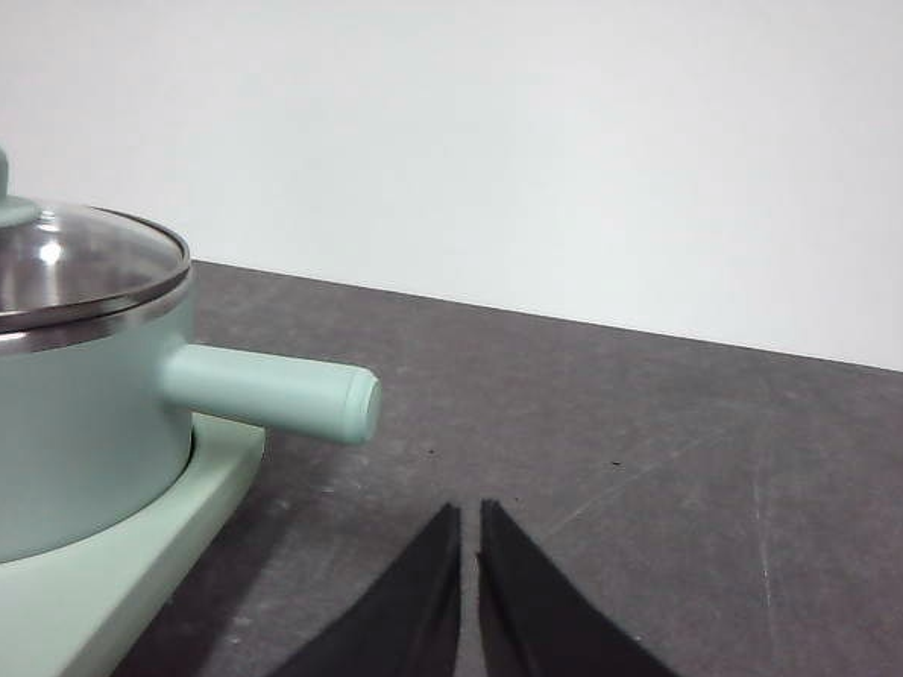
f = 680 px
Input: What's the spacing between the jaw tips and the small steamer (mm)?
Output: 180 millimeters.
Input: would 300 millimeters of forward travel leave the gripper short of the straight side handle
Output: No.
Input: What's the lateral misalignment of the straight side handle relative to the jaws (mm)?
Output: Left: 74 millimeters.
